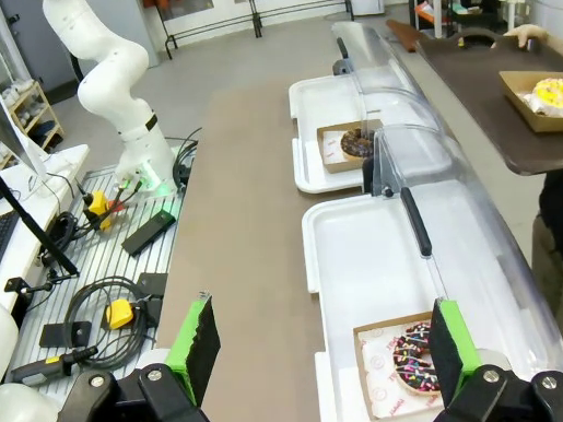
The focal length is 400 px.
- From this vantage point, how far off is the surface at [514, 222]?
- Roughly 63.8 in
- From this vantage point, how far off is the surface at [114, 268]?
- Roughly 37.1 in
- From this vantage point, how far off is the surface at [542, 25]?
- Roughly 94.5 in
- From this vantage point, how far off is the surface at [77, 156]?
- Roughly 49.2 in
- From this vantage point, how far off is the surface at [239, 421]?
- Roughly 18.7 in
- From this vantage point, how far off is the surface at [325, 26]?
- Roughly 148.1 in
